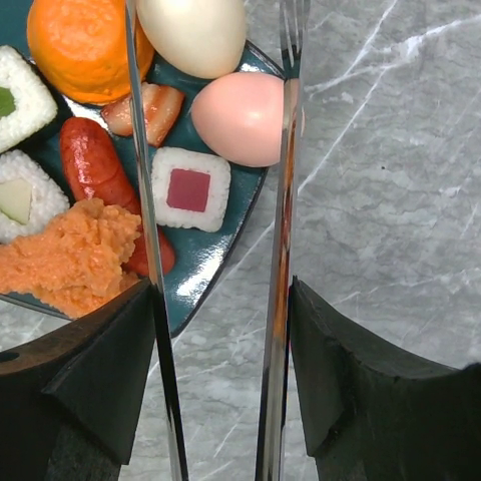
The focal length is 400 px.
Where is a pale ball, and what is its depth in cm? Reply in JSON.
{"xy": [193, 30], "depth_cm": 17.8}
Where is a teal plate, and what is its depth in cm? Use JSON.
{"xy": [204, 256], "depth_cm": 23.5}
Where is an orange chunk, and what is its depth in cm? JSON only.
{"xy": [58, 256], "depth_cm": 17.0}
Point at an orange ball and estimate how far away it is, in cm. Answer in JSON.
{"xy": [78, 45], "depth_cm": 18.0}
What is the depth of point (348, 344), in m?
0.084
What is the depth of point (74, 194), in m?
0.199
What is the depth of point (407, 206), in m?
0.279
